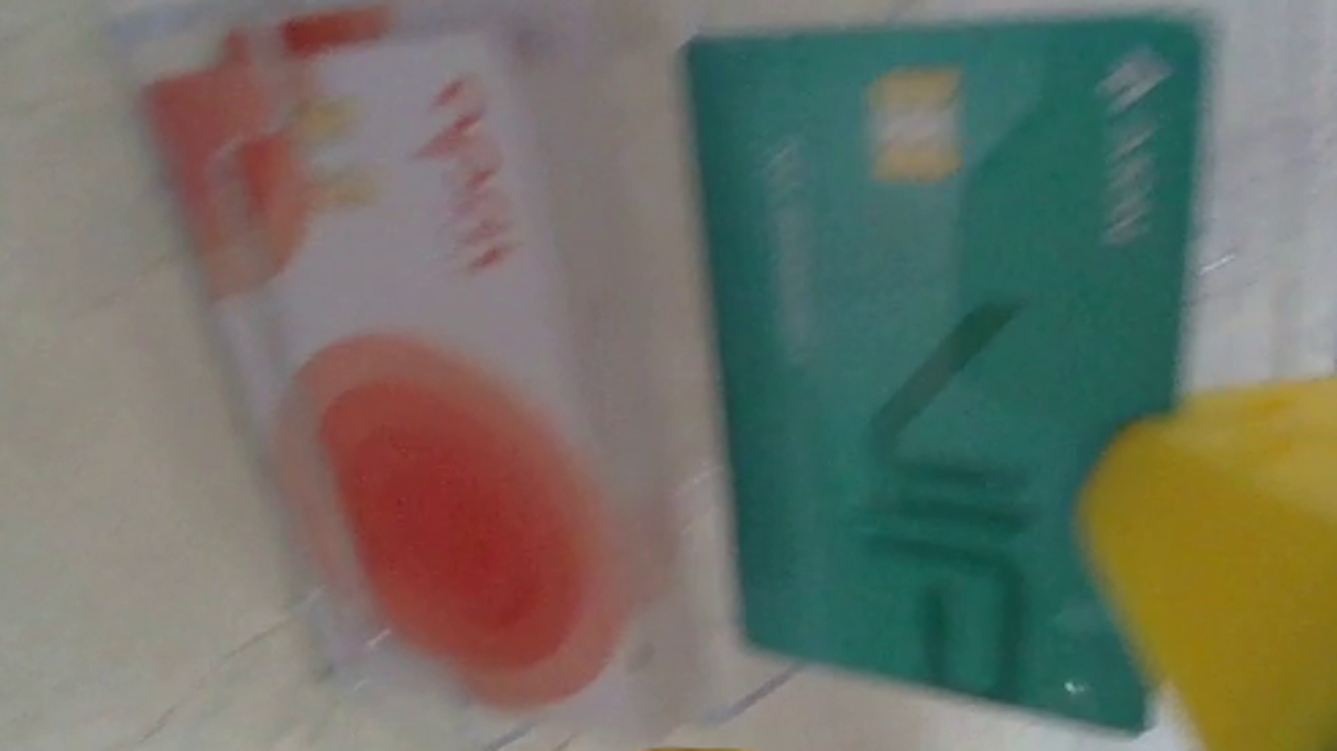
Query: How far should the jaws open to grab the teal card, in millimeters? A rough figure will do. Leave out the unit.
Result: 53
